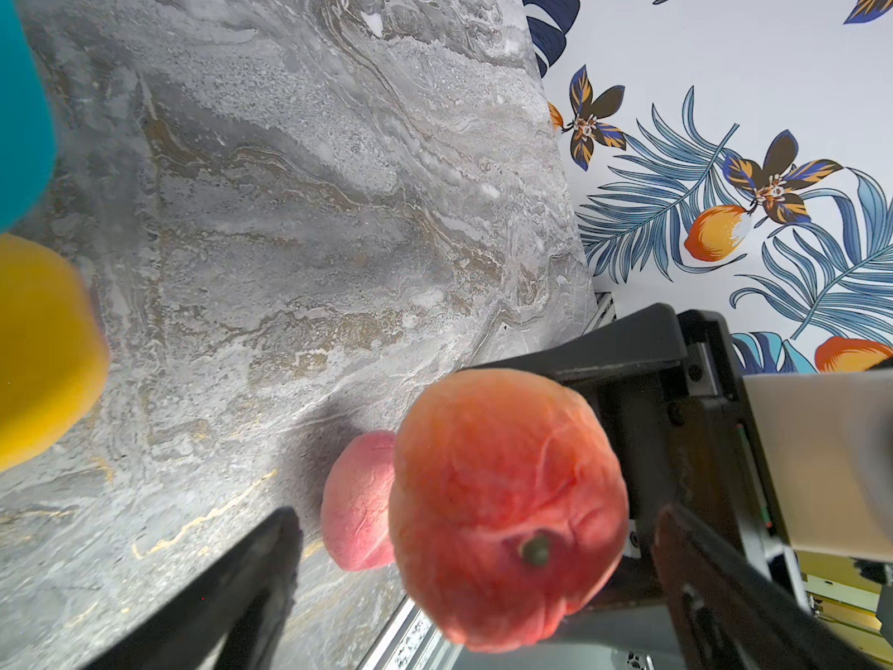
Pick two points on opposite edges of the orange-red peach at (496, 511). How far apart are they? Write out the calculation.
Physical size ≈ 6.3 cm
Opposite edges: (388, 511), (628, 511)
Apparent size = 628 − 388 = 240 px
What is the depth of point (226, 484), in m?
0.212
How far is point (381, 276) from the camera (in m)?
0.301
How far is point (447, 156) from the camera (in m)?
0.369
